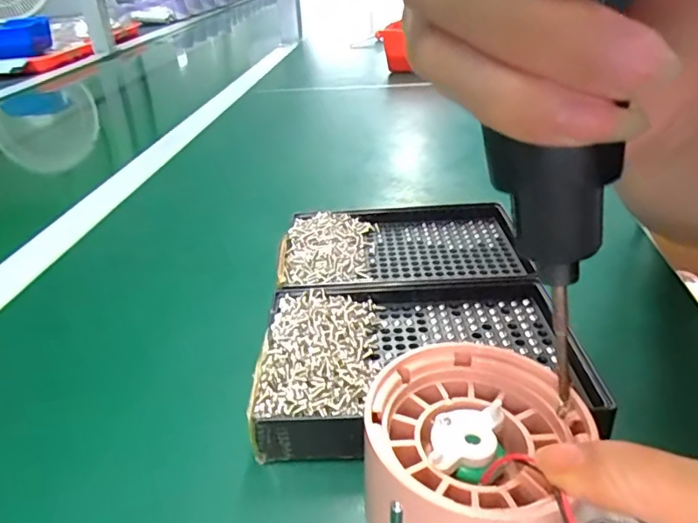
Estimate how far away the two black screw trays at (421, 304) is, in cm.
27.6
